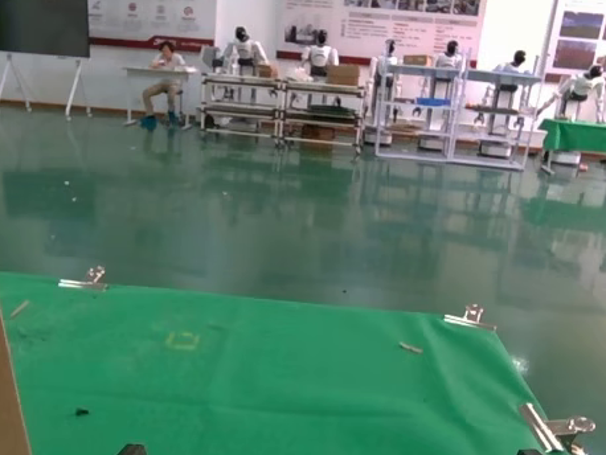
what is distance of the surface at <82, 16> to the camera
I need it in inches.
206.9 in
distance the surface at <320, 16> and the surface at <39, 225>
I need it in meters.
3.859 m
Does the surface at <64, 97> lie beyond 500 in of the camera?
no
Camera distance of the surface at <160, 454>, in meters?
0.470 m
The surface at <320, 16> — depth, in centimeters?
550.4 cm
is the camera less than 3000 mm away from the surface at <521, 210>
no
